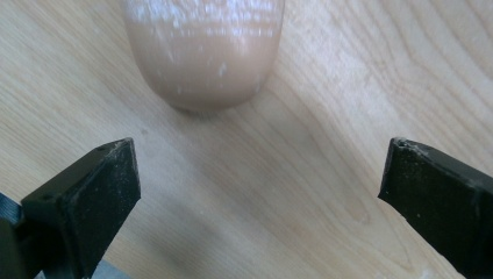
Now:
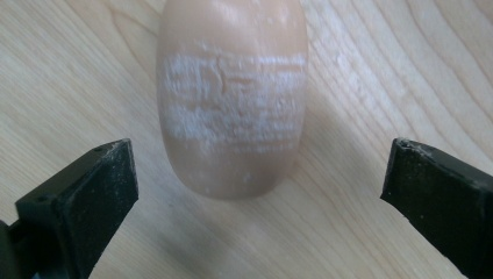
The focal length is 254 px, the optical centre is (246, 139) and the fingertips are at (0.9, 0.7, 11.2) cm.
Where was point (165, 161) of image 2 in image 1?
[133, 69]
